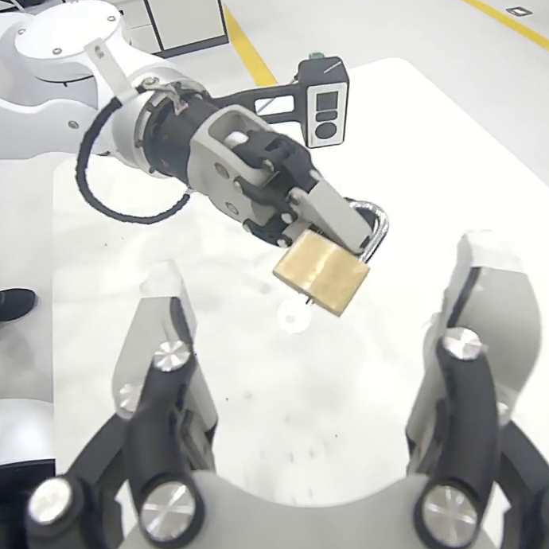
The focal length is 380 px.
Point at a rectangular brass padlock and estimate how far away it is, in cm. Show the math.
Location: (314, 265)
Endpoints: (288, 249), (355, 292)
Apparent size = sqrt((355 - 288)^2 + (292 - 249)^2) = 80 px
Actual size: about 4.6 cm
Depth = focal length * actual size / apparent size = 380 * 4.6 / 80 = 21.8 cm
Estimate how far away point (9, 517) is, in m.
0.60
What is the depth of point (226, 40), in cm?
232.5
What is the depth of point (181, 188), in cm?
50.7
